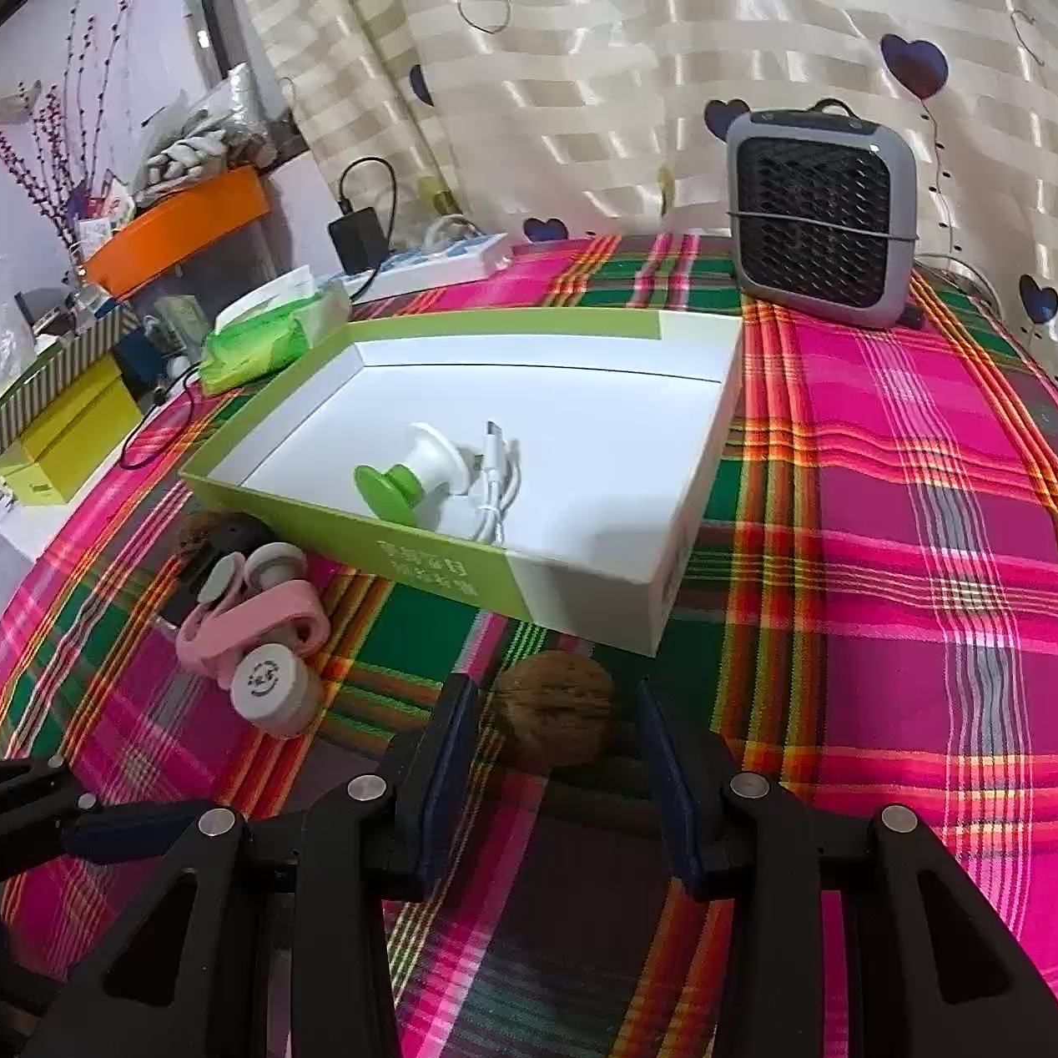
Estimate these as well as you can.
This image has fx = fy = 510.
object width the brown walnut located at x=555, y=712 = 2.8 centimetres.
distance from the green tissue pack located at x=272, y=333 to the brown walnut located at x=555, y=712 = 40.2 centimetres.
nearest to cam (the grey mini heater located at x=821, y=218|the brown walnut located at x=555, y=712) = The brown walnut.
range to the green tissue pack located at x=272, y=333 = 35.2 centimetres.
